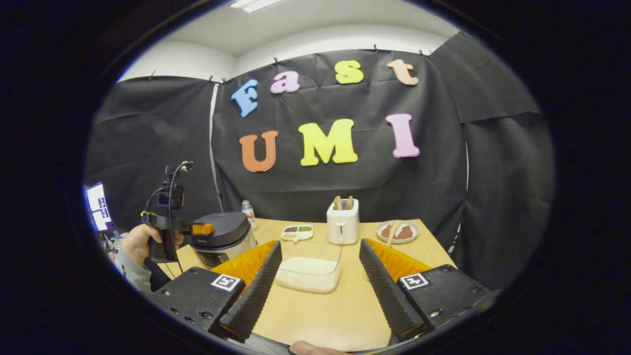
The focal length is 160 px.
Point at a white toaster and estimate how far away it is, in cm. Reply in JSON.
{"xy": [342, 218], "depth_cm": 60.1}
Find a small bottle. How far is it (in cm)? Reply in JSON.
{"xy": [246, 207], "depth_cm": 78.6}
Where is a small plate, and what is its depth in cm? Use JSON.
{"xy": [384, 225], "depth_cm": 72.3}
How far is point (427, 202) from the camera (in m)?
0.81
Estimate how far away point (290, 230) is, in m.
0.79
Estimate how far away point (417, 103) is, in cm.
74.8
